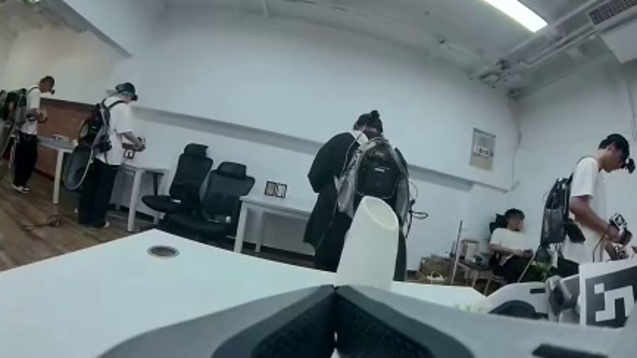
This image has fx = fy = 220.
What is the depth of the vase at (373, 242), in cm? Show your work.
Actual size ≈ 6.3 cm
Endpoints: (346, 239), (397, 246)
Apparent size = √((397 - 346)² + (246 - 239)²) = 51 px
Distance from the camera = focal length × actual size / apparent size = 220 × 6.3 / 51 = 27.2 cm
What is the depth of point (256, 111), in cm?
253.9
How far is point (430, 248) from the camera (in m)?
2.821
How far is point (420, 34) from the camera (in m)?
2.456
